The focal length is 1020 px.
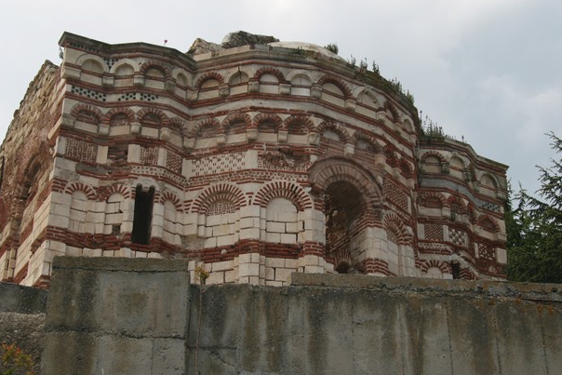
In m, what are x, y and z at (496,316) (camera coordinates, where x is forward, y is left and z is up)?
(8.41, -1.77, -1.06)

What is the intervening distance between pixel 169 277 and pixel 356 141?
12079mm

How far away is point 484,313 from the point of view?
8.42 metres

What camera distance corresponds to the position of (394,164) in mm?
20360

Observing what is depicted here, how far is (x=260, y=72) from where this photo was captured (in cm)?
1998

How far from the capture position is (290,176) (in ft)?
61.6

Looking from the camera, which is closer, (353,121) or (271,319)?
(271,319)

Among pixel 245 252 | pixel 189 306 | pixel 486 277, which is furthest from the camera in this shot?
pixel 486 277

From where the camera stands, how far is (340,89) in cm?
2035

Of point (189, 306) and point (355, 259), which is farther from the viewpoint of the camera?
point (355, 259)

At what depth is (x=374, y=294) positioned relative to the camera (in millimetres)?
8405

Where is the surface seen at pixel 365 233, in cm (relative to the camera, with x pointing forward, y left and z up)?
(1920, -158, -86)

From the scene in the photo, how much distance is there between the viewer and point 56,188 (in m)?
18.3

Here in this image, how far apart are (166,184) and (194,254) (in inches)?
57.9

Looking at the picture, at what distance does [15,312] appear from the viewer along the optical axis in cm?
937

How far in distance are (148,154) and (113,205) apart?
4.08ft

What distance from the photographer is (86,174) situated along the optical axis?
61.3 feet

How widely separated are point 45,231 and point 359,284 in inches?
415

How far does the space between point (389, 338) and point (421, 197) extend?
13777mm

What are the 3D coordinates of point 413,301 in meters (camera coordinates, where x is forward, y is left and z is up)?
(8.41, -1.09, -0.94)

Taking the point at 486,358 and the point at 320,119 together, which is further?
the point at 320,119

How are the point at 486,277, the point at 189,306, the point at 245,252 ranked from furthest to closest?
the point at 486,277
the point at 245,252
the point at 189,306

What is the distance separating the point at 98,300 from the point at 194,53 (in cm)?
1409
